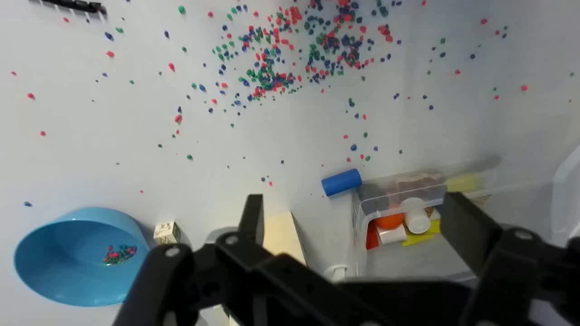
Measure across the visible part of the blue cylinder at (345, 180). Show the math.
Actual size ≈ 6.4 cm
Opposite edges: (323, 188), (360, 175)
Size in the image = √((360 - 323)² + (188 - 175)²) = 39 px
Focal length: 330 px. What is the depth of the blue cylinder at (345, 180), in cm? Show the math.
Distance from the camera = focal length × actual size / size in the image = 330 × 6.4 / 39 = 54.2 cm
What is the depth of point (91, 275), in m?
0.536
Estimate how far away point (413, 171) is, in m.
0.589
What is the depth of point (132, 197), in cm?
51.0
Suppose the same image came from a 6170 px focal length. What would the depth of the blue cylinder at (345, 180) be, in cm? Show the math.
Distance from the camera = focal length × actual size / size in the image = 6170 × 6.4 / 39 = 1012.5 cm
